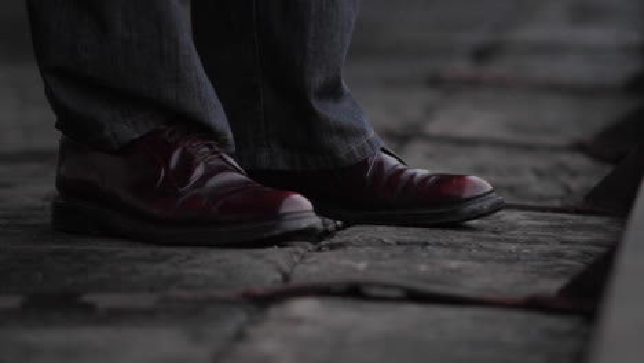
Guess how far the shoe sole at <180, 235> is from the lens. 1.80 metres.
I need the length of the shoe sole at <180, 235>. 0.29 metres.
